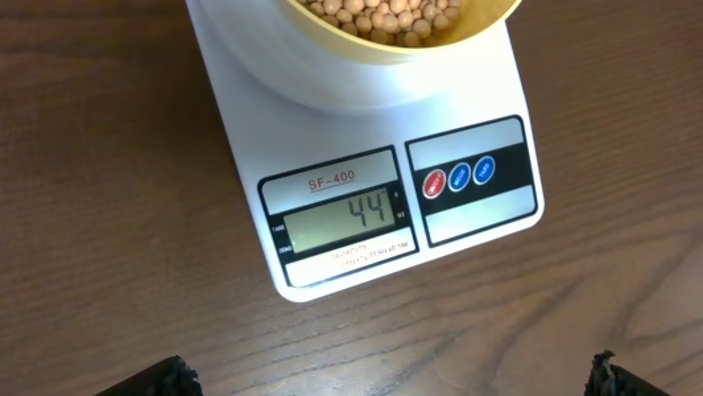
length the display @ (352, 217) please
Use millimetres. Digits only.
51
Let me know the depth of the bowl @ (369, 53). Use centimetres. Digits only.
14.9
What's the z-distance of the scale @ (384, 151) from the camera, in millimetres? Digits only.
209
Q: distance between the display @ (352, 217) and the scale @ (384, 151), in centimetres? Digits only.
3.6
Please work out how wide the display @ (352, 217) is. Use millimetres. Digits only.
18
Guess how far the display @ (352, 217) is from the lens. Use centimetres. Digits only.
20.9
